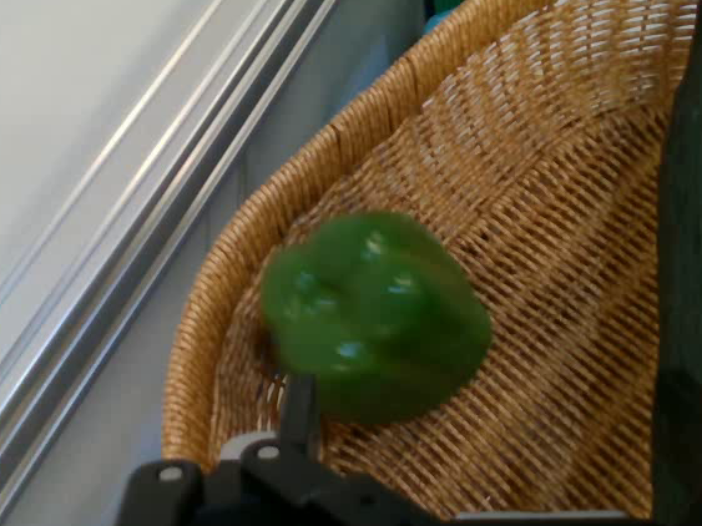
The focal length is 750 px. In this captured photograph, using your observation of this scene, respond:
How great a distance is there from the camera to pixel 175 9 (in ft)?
1.717

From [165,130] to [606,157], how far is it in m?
0.270

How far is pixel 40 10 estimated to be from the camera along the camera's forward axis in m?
0.426

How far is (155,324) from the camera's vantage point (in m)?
0.499

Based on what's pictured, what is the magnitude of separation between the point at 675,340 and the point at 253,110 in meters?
0.355

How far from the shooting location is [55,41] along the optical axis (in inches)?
17.35

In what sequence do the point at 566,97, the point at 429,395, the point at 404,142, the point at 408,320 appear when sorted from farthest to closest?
the point at 566,97 → the point at 404,142 → the point at 429,395 → the point at 408,320

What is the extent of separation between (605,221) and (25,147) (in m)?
0.323

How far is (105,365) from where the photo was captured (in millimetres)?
465

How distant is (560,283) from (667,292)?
0.070 meters

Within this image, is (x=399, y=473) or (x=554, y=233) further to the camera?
(x=554, y=233)

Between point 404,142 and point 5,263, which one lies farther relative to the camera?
point 5,263

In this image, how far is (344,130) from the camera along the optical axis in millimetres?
302

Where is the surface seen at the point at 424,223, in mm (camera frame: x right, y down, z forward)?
(34, -18, 344)

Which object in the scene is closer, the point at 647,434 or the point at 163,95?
the point at 647,434

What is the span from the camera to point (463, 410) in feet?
1.006

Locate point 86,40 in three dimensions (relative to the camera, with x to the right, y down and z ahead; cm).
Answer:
(-16.1, -13.6, 46.1)

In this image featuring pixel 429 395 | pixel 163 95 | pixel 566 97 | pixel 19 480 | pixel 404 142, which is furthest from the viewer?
pixel 163 95

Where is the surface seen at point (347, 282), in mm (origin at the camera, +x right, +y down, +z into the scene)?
(-1, 7, 265)

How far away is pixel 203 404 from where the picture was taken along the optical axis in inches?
10.69

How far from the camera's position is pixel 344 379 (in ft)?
0.866

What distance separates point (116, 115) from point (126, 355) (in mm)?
156

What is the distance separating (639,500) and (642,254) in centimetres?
10.4
